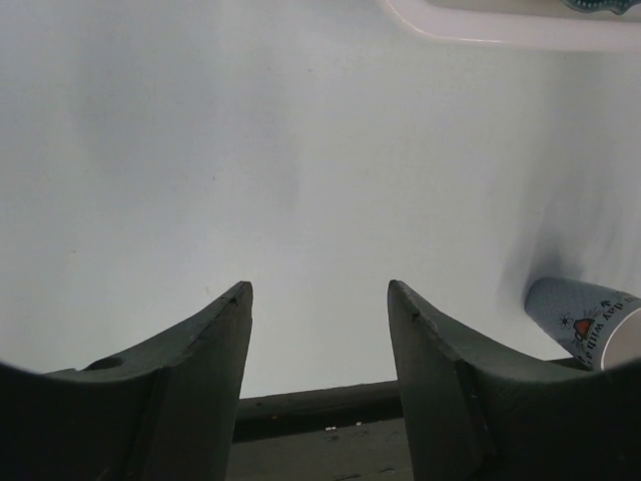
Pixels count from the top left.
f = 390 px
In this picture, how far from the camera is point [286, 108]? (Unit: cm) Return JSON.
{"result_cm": 25}

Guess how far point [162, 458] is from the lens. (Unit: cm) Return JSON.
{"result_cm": 7}

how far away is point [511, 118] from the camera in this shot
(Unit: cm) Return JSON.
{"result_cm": 30}

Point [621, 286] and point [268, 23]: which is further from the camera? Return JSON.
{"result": "point [621, 286]"}

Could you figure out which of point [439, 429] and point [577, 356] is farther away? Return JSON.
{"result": "point [577, 356]"}

